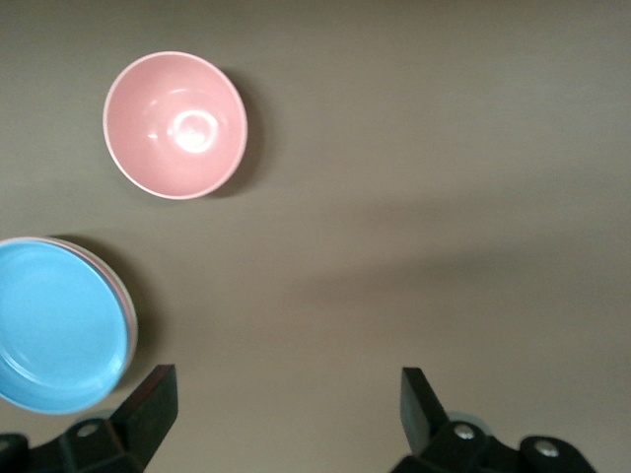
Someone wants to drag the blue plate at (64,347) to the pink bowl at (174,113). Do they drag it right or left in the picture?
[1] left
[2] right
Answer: 2
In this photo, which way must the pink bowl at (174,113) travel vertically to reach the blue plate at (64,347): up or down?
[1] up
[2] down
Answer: 2
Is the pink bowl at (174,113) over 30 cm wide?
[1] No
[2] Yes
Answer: 1
